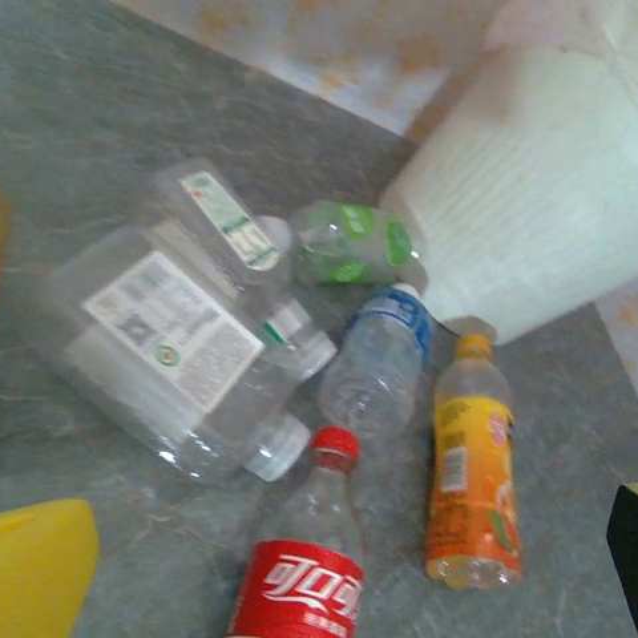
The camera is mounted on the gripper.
Q1. With pixel x growing to the right, is the x of the orange bottle at pixel <469, 472> minus the x of the green bottle at pixel <348, 242> positive or negative?
A1. Positive.

Q2. If the arm is centered on the green bottle at pixel <348, 242> and needs to be centered on the orange bottle at pixel <469, 472>, does it move left or right in the camera view?
A2. Right.

Q3. If an editor dragged the two together until they overlapped, respecting occlusion by depth, which of the red-labelled bottle at pixel <303, 570> or the green bottle at pixel <348, 242> would stay fully visible?
A3. The red-labelled bottle.

Q4. Going by the picture, should the bin at pixel <549, 226> be shifted right or left to make it less off-centre?
A4. Left.

